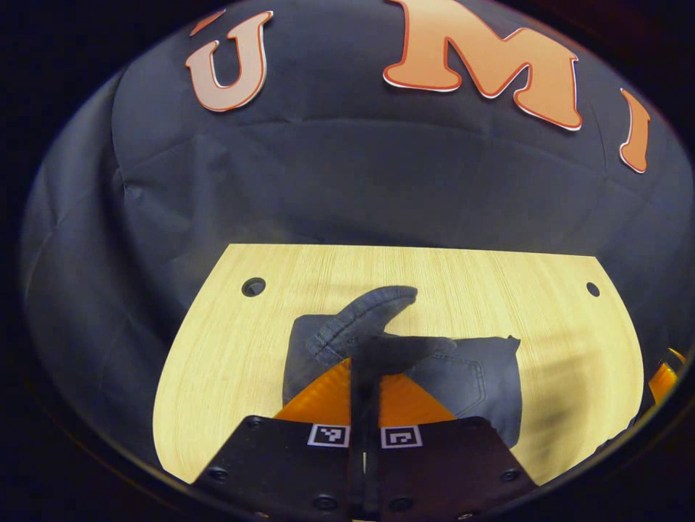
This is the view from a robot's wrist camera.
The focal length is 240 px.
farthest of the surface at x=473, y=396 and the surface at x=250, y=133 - the surface at x=250, y=133
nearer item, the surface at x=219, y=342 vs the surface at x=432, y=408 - the surface at x=432, y=408
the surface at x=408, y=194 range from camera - 45.9 centimeters
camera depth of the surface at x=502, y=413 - 20.5 centimeters
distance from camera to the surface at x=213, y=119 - 36.6 centimeters
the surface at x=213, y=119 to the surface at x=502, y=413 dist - 82.9 centimeters
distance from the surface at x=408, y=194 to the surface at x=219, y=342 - 51.0 centimeters
